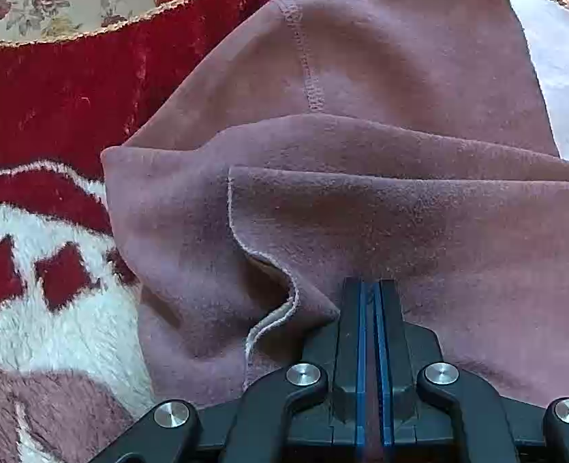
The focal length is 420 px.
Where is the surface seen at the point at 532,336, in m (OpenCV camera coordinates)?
(0.080, 0.037, 0.118)

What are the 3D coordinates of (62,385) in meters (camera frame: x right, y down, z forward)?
(-0.072, 0.049, 0.114)

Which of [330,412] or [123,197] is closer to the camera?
[330,412]

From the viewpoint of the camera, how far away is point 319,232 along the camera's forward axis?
11.5cm

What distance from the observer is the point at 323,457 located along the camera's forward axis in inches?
2.70

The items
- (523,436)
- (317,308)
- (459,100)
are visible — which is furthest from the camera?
(459,100)

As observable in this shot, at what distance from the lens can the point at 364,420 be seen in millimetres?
72

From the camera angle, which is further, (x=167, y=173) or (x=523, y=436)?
(x=167, y=173)

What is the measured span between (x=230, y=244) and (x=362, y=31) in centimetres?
7.8

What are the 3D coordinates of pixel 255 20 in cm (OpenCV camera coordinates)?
(-1.2, -6.9, 12.6)

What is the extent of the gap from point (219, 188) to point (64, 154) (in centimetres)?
8.8

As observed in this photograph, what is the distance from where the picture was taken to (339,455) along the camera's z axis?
0.07 meters

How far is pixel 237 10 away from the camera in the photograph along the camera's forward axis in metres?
0.15

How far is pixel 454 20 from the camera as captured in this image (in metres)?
0.12

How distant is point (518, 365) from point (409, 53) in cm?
10.8

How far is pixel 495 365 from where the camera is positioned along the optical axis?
4.46 inches

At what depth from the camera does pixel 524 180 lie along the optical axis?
4.82 inches

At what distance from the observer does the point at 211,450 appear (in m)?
0.07

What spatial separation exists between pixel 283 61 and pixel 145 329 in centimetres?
9.3

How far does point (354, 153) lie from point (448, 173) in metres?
0.03

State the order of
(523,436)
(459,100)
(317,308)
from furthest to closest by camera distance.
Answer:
(459,100) > (317,308) > (523,436)

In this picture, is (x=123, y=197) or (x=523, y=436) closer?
(x=523, y=436)
